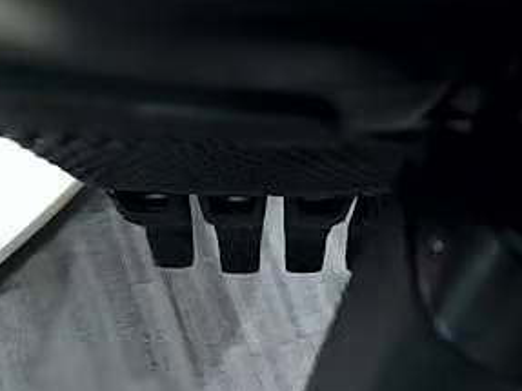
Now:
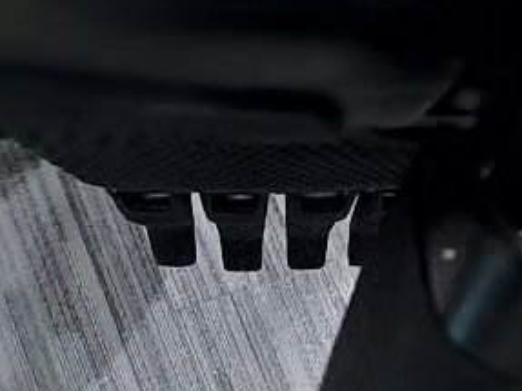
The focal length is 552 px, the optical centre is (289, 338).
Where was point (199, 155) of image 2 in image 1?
on the gripper
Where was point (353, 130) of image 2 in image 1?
on the gripper
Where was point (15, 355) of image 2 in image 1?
out of view
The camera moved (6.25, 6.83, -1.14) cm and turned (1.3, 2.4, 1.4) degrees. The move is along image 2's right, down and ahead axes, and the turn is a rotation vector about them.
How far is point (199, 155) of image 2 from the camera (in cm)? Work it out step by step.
Match in image 1: it moves with the camera, so can't triangulate
Depth by eye: about 7.2 cm
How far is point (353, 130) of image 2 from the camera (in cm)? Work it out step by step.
Match in image 1: it moves with the camera, so can't triangulate
Depth by eye: about 6.1 cm
